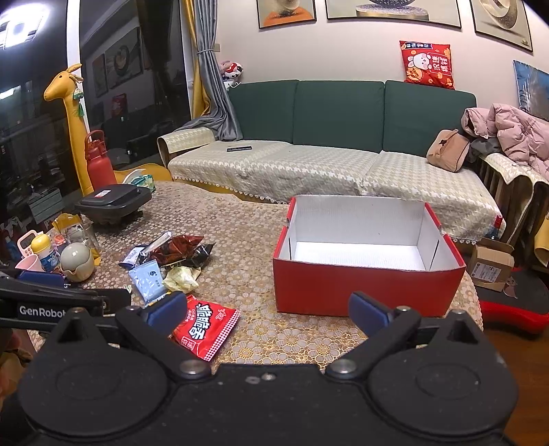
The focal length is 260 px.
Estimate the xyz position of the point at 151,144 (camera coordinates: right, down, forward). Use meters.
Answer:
(-1.056, -0.797, 2.006)

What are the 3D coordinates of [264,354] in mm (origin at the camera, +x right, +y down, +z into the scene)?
(-9, 168, 329)

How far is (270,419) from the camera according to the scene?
1.60 inches

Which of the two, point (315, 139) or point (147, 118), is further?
point (147, 118)

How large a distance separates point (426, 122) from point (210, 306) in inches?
61.75

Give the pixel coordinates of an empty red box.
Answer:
[367,292]

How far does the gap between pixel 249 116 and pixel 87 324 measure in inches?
79.41

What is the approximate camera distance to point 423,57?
3.664ft

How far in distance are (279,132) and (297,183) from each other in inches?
29.81

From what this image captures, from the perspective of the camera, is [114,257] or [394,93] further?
[394,93]

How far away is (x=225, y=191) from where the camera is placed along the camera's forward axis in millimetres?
1479

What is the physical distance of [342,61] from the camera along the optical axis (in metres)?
1.477

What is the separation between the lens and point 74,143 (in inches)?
40.61

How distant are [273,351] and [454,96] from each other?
170.6cm

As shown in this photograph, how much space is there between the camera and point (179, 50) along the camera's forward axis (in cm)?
173.9

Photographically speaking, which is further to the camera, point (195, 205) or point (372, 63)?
point (372, 63)

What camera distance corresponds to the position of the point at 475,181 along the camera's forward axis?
3.122 feet

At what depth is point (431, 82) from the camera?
1164 mm
